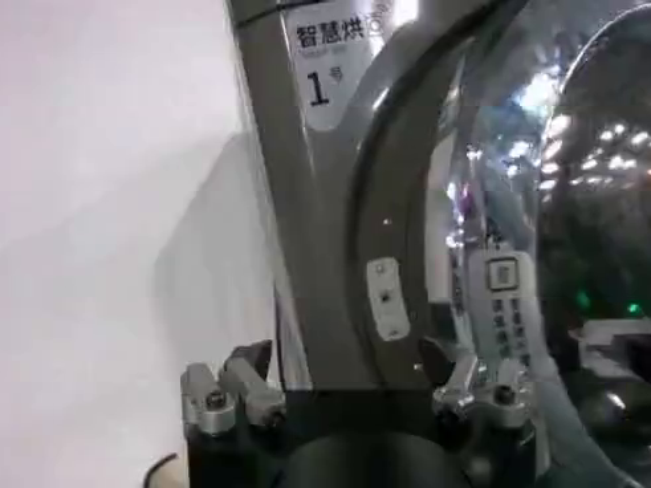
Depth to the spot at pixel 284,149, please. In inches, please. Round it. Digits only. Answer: 17
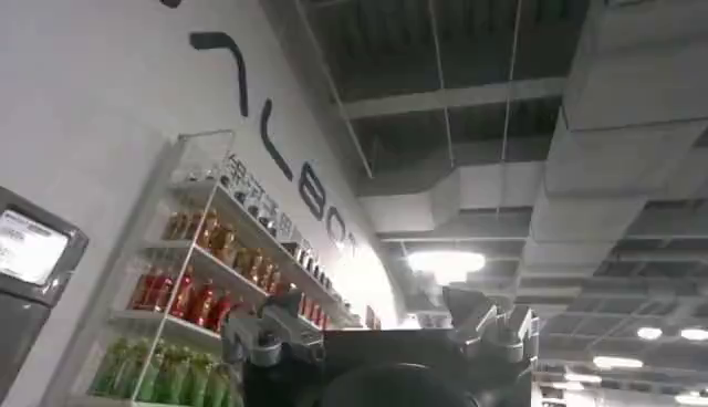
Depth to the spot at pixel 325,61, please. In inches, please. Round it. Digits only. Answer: 160
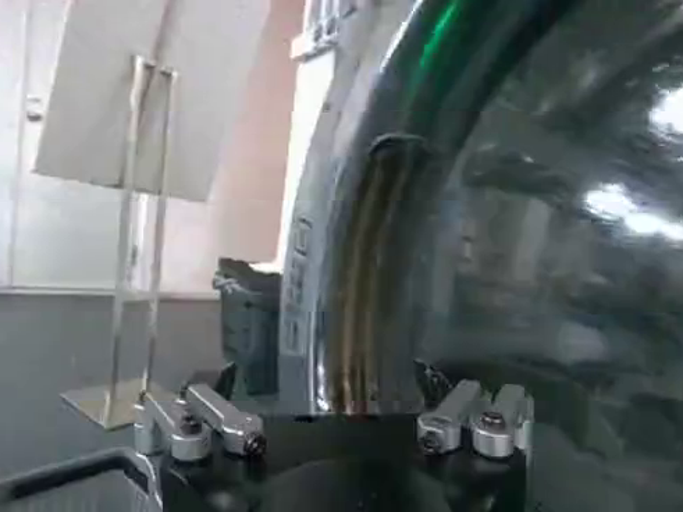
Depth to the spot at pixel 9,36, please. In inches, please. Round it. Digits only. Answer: 106
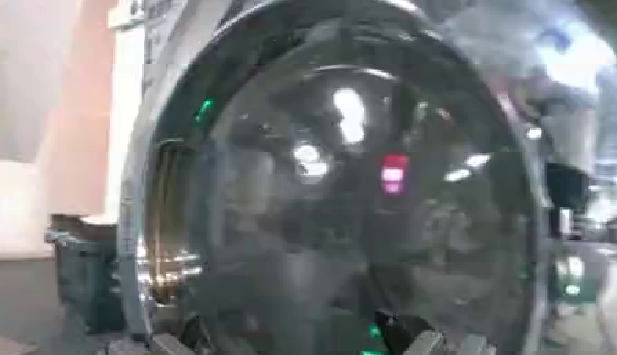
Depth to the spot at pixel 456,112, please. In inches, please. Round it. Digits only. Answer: 15
